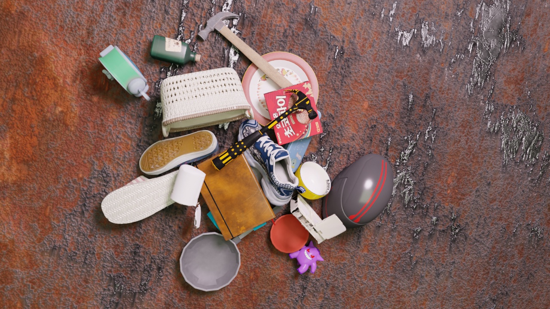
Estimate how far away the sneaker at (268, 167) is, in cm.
111.2
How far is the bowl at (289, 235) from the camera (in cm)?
122.0
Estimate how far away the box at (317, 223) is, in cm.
115.7
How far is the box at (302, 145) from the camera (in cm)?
119.7
